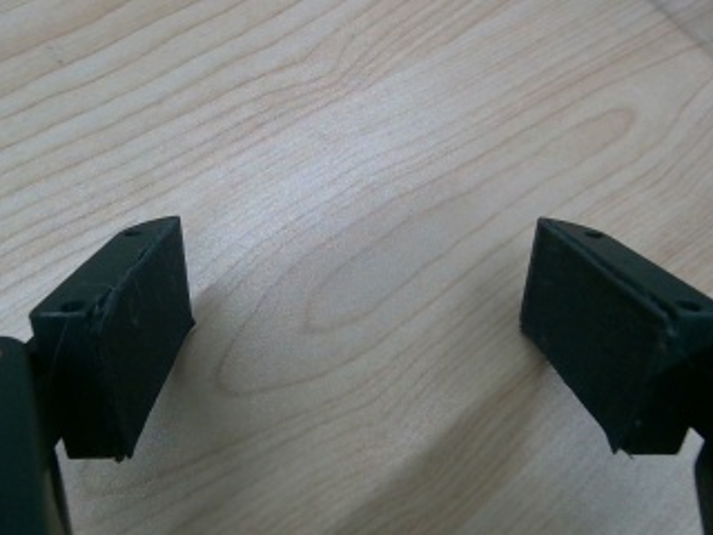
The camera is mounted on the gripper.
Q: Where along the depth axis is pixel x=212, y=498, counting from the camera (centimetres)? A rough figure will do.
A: Somewhere near 9 centimetres.
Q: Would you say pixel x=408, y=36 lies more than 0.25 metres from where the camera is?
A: no
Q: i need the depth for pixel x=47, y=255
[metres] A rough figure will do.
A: It's roughly 0.10 metres from the lens.
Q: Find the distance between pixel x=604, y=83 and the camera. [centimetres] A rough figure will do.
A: It's roughly 14 centimetres from the lens.
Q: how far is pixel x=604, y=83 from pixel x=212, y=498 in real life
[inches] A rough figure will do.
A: About 6 inches.
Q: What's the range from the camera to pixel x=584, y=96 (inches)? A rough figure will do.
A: It's about 5 inches away.
